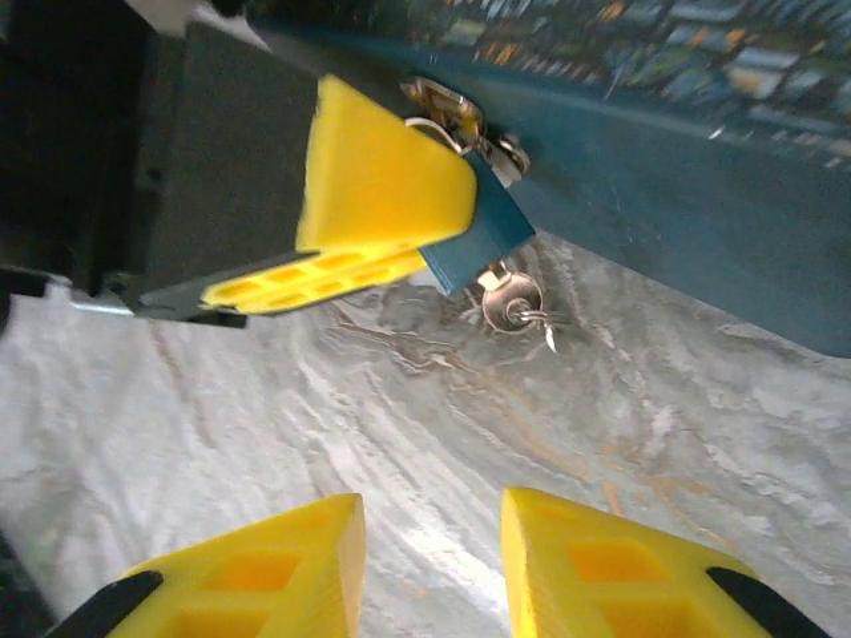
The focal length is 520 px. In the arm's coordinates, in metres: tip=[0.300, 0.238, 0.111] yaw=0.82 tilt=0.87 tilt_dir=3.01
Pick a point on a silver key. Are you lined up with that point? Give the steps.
Silver key: at (509, 301)
Where the gripper would land if it went straight down: (597, 478)
Gap right in the picture ~ -0.027 m
Gap up in the picture ~ 0.064 m
Picture right, in the arm's axes = (cos(yaw), sin(yaw)) = (cos(0.82), sin(0.82)) = (0.682, 0.731)
Picture up, in the arm's axes = (-sin(yaw), cos(yaw)) = (-0.731, 0.682)
Move = gap right * picture right + gap up * picture up = -0.027 * (0.682, 0.731) + 0.064 * (-0.731, 0.682) = (-0.065, 0.024) m
Target = tip + move = (0.300, 0.238) + (-0.065, 0.024) = (0.235, 0.262) m
Distance to move = sqrt((-0.065)**2 + 0.024**2) = 0.069 m
Lined up (within 0.02 m)? 0.069 >= 0.02, so no
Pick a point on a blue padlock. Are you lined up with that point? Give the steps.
Blue padlock: at (476, 246)
Where the gripper would land if it went straight down: (597, 478)
Gap right in the picture ~ 0.003 m
Gap up in the picture ~ 0.056 m
Picture right, in the arm's axes = (cos(yaw), sin(yaw)) = (cos(0.82), sin(0.82)) = (0.682, 0.731)
Picture up, in the arm's axes = (-sin(yaw), cos(yaw)) = (-0.731, 0.682)
Move = gap right * picture right + gap up * picture up = 0.003 * (0.682, 0.731) + 0.056 * (-0.731, 0.682) = (-0.039, 0.040) m
Target = tip + move = (0.300, 0.238) + (-0.039, 0.040) = (0.261, 0.278) m
Distance to move = sqrt((-0.039)**2 + 0.040**2) = 0.056 m
Lined up (within 0.02 m)? 0.056 >= 0.02, so no
